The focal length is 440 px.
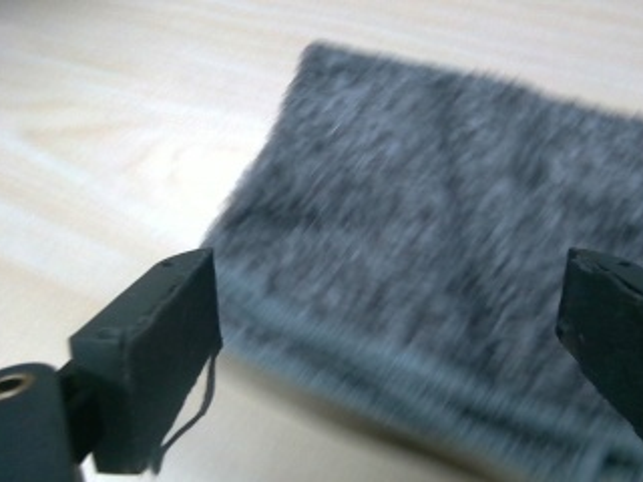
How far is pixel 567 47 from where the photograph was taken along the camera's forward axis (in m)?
0.21

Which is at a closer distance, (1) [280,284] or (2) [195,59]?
(1) [280,284]

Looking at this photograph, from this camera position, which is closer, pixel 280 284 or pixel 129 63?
pixel 280 284

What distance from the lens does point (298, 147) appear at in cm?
17.1

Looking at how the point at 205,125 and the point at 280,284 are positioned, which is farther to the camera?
the point at 205,125

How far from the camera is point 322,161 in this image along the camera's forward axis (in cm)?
16.5

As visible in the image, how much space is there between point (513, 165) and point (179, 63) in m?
0.17

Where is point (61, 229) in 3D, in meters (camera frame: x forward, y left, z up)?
(0.180, 0.103, 0.004)

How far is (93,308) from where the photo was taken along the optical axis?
161 millimetres

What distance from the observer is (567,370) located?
0.365 ft

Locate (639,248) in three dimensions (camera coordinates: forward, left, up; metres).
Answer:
(0.137, -0.106, -0.002)

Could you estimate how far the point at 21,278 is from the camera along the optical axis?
0.559 feet

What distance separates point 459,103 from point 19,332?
183mm

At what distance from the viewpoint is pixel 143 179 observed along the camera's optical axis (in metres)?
0.19

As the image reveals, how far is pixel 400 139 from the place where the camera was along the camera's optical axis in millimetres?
166

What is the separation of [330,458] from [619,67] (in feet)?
0.70

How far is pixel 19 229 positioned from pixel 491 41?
23.0 centimetres

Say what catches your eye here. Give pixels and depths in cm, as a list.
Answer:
- grey cloth [459,231]: 14.0 cm
